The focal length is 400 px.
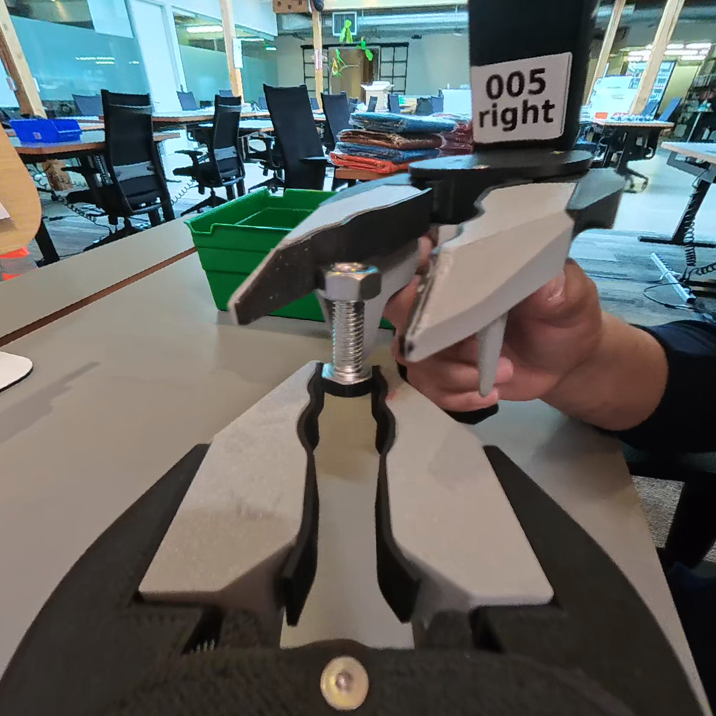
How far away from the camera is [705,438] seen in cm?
28.0

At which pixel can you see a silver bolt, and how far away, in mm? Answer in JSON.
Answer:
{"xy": [350, 325], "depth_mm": 118}

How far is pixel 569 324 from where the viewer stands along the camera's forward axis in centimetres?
19.0

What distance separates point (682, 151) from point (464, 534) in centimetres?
385.6

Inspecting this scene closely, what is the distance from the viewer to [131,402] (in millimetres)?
332

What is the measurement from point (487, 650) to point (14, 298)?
66.0cm

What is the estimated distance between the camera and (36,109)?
16.060 ft

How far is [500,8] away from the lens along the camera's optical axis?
0.166m

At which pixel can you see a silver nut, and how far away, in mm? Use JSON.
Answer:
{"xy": [348, 376], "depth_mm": 125}

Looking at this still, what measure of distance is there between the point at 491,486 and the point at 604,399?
0.217 meters

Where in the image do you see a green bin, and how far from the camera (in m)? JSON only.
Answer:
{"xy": [244, 237], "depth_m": 0.426}

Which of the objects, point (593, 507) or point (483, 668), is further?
point (593, 507)

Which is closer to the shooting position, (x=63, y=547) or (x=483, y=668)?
(x=483, y=668)

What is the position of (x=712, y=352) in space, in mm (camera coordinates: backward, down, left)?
(-273, -1, -235)

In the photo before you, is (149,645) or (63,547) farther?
(63,547)

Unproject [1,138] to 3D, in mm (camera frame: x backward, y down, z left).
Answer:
(-331, -169, 280)

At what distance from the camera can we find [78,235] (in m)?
3.612

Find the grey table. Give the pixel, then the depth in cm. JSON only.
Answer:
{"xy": [79, 444], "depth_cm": 28.6}

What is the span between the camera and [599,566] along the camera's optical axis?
65mm

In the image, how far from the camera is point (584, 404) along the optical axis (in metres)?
0.260

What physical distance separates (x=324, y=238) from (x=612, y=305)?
2.820 m
